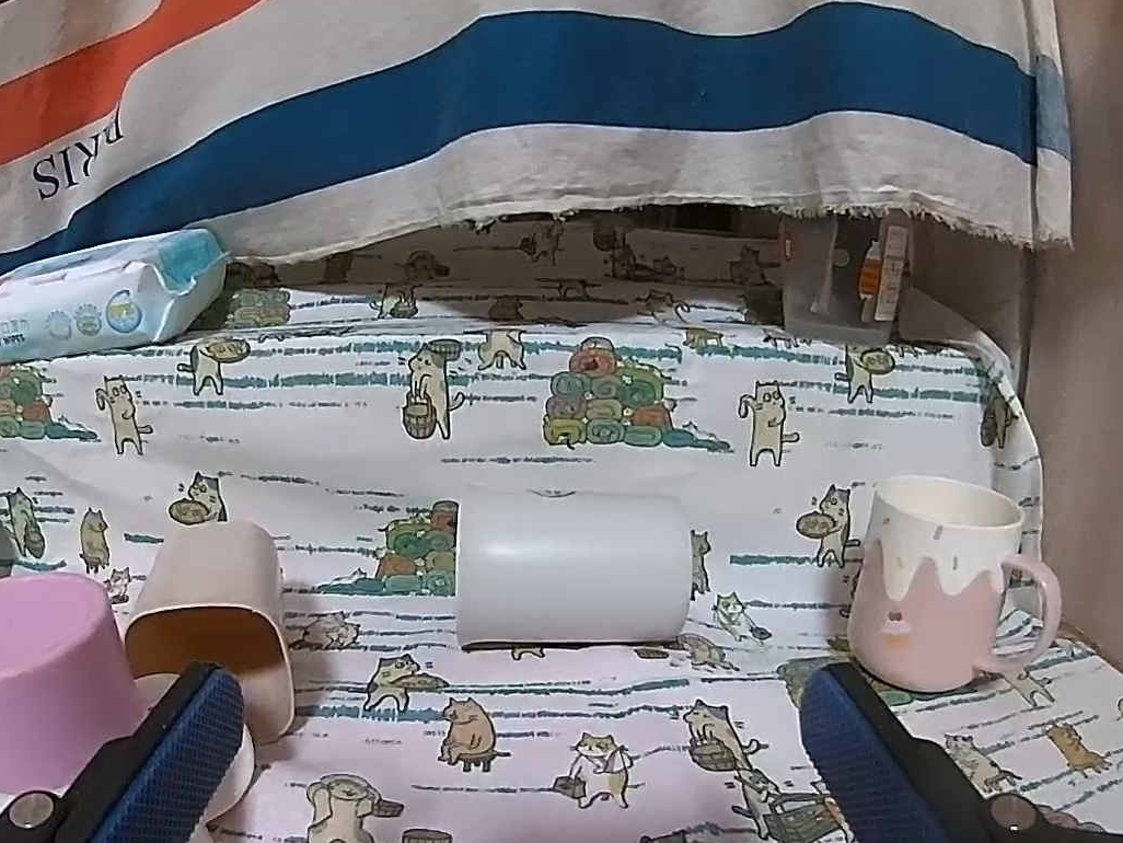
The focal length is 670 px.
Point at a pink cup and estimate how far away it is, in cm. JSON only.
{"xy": [21, 665], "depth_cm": 12.0}
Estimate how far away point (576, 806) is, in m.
0.226
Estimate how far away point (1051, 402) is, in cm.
34.9
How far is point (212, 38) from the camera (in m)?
0.341
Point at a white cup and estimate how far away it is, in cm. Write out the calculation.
Position in the image: (575, 566)
Endpoints: (456, 569), (692, 569)
Apparent size = 692 − 456 = 236 px
True size ≈ 10.9 cm
Depth = focal length × true size ÷ apparent size = 670 × 10.9 ÷ 236 = 30.9 cm
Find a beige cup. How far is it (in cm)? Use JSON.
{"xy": [209, 596], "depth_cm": 24.1}
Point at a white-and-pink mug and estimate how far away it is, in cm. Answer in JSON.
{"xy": [939, 542], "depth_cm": 25.6}
